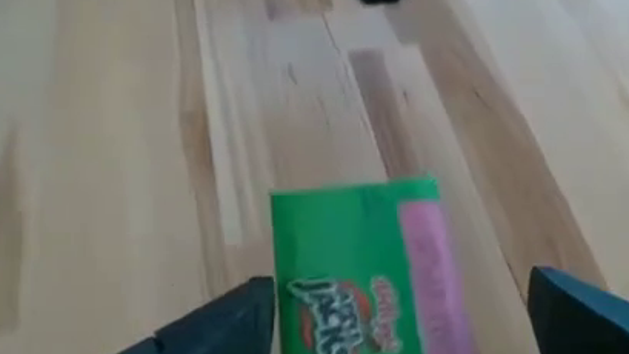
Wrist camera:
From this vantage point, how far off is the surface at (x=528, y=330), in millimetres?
roughly 217 mm
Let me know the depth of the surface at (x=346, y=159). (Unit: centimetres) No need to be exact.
roughly 27 cm
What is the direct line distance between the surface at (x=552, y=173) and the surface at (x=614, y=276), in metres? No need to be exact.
roughly 0.06 m
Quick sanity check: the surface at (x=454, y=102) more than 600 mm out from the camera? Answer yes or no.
no
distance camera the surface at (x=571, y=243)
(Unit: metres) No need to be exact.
roughly 0.24 m
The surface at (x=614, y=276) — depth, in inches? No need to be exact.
roughly 9 in
